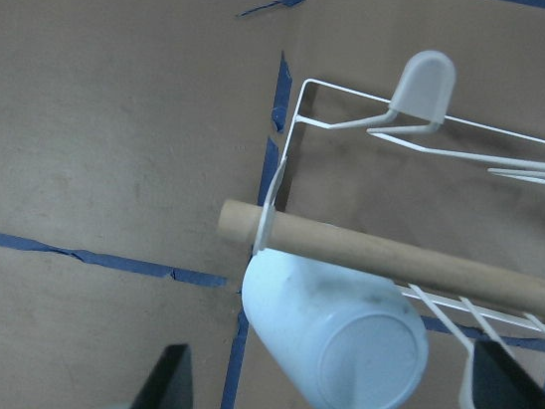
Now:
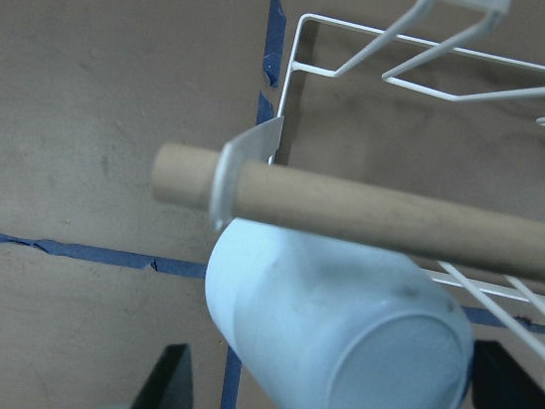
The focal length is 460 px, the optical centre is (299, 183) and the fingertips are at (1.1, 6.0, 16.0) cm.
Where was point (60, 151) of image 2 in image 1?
[99, 177]
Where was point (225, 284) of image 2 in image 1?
[255, 292]
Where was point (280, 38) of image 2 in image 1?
[287, 95]
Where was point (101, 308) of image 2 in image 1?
[126, 310]
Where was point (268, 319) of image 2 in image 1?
[282, 316]
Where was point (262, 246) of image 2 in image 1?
[280, 266]
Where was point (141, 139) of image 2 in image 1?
[169, 170]
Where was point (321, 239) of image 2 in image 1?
[320, 263]
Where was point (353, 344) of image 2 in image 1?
[335, 332]
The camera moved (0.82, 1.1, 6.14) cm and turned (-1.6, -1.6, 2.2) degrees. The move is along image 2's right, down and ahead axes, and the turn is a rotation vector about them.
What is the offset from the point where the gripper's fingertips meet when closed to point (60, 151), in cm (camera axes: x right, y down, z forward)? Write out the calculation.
Match in image 1: (99, 177)
Lens distortion: small
With the camera's turn undone = (99, 177) rotated by (1.6, 1.6, -2.2) degrees = (114, 172)
Parallax in x = 114 - 60 = 54 px
Pixels from centre = 114 - 299 = -185 px
Depth = (focal length × move right - pixels from centre × move ahead) / parallax = (460 × 0.82 - (-185) × 6.14) / 54 = (377.2 - (-1135.9)) / 54 = 1513.1 / 54 = 28.0 cm
Right of the camera = (x - centre x) × depth / focal length = (60 - 299) × 28.0 / 460 = -14.5 cm
Down from the camera = (y - centre y) × depth / focal length = (151 - 183) × 28.0 / 460 = -1.9 cm
From the fingertips = (right, down, depth) - fingertips = (-14.5, -1.9, 28.0) - (1.1, 6.0, 16.0) = (-15.6, -7.9, 12.0) cm
Between the fingers? no
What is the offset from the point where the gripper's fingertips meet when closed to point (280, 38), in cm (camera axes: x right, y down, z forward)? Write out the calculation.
Match in image 1: (287, 95)
Lens distortion: small
With the camera's turn undone = (287, 95) rotated by (1.6, 1.6, -2.2) degrees = (296, 82)
Parallax in y = 82 - 38 = 44 px
Pixels from centre = 82 - 183 = -101 px
Depth = (focal length × move down - pixels from centre × move ahead) / parallax = (460 × 1.1 - (-101) × 6.14) / 44 = (506 - (-620.14)) / 44 = 1126.14 / 44 = 25.6 cm
Right of the camera = (x - centre x) × depth / focal length = (280 - 299) × 25.6 / 460 = -1.1 cm
Down from the camera = (y - centre y) × depth / focal length = (38 - 183) × 25.6 / 460 = -8.1 cm
From the fingertips = (right, down, depth) - fingertips = (-1.1, -8.1, 25.6) - (1.1, 6.0, 16.0) = (-2.2, -14.1, 9.6) cm
Between the fingers? no
